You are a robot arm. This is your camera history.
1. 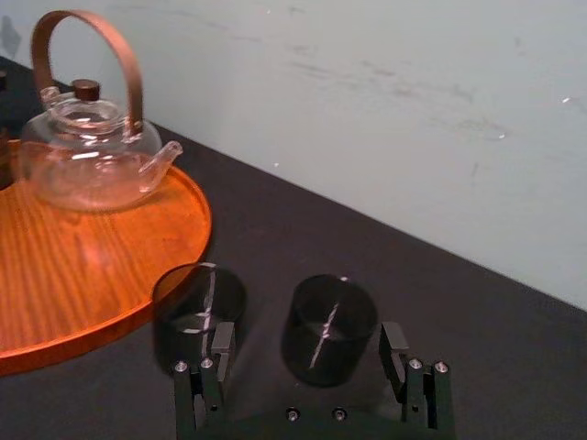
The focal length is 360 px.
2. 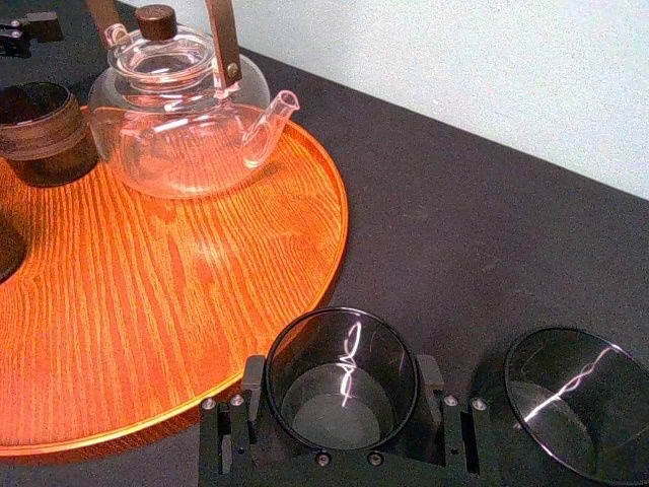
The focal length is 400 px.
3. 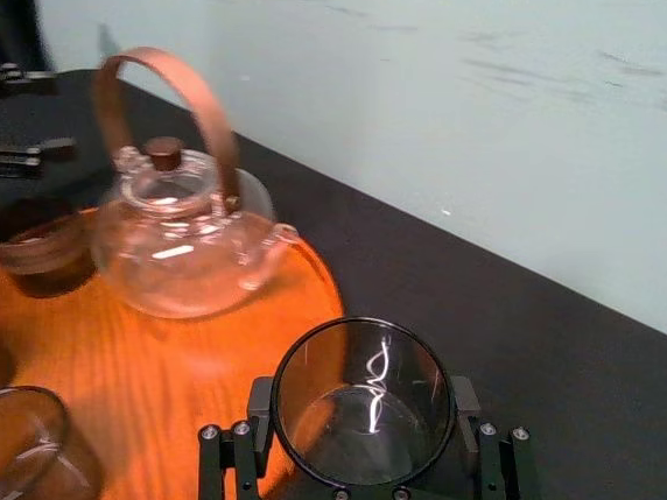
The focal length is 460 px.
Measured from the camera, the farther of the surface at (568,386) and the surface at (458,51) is the surface at (458,51).
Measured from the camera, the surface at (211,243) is 12.9in away.
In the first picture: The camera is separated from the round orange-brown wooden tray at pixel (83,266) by 12.7in.
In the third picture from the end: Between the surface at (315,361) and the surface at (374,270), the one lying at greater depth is the surface at (374,270).
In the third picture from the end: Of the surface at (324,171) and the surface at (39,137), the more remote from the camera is the surface at (324,171).
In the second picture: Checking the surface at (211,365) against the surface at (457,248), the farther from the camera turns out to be the surface at (457,248).
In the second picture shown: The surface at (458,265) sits 11.0in from the camera.
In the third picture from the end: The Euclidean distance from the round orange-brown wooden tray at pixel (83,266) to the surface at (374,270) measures 11.5in.
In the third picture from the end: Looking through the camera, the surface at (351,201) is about 20.3in away.
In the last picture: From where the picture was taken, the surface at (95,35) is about 30.0in away.
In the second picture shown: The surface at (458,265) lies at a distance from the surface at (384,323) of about 4.6in.
